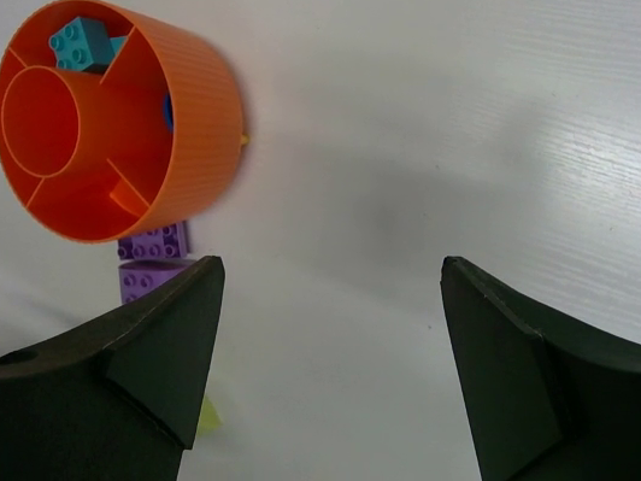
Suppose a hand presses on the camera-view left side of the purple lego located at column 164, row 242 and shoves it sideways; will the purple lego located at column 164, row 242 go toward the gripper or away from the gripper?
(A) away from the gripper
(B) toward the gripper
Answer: (B)
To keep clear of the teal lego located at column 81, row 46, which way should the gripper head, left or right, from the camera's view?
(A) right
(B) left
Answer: (A)
